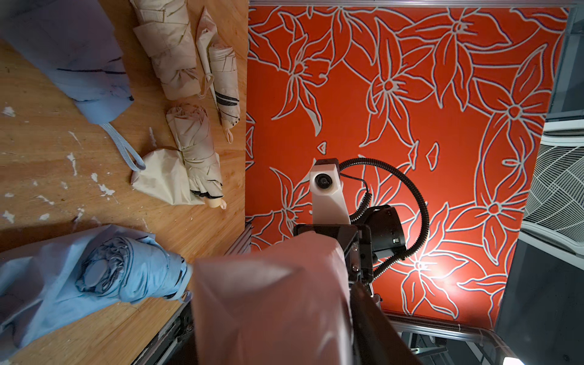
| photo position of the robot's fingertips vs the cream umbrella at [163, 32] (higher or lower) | lower |
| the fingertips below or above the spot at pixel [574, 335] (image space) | above |
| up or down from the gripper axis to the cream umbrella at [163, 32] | up |
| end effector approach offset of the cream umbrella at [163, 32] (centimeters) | 24.0 |
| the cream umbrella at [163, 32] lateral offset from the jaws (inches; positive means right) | -6.5 |
